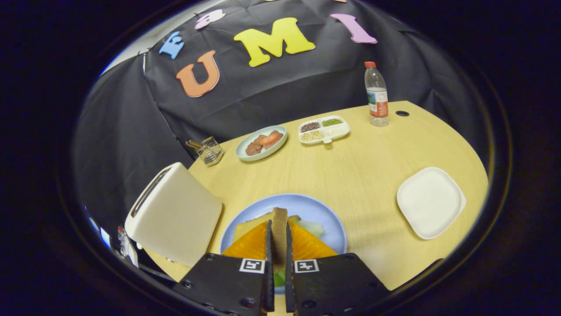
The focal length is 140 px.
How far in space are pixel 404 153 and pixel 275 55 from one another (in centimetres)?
73.1

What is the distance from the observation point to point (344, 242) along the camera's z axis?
0.449 feet

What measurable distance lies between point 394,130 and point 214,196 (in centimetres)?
54.6

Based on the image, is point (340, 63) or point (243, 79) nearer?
point (340, 63)

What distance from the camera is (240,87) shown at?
640mm

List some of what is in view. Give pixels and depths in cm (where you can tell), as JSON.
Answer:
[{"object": "water bottle", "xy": [376, 95]}, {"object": "wooden table", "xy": [363, 175], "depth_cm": 25.2}, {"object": "cream toaster", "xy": [175, 215], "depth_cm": 17.2}, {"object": "small wire rack", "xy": [209, 150]}, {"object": "blue plate", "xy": [324, 215], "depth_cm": 19.4}, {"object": "white square tray", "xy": [430, 202]}]

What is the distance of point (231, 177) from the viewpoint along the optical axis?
1.369ft

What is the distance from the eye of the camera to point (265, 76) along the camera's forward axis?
0.597 metres

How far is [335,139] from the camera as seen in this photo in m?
0.397

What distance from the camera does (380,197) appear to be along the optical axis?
7.72 inches

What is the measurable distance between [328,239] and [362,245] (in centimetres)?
5.5

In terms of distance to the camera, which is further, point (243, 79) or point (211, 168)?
point (243, 79)

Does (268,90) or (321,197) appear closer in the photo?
(321,197)

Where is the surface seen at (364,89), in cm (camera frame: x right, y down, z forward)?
(42.5, -43.2, 56.4)

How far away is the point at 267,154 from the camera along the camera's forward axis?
0.428m

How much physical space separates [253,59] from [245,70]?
3.56 inches

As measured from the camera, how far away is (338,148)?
14.22 inches

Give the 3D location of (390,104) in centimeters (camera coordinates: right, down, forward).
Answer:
(50.2, -30.7, 46.8)
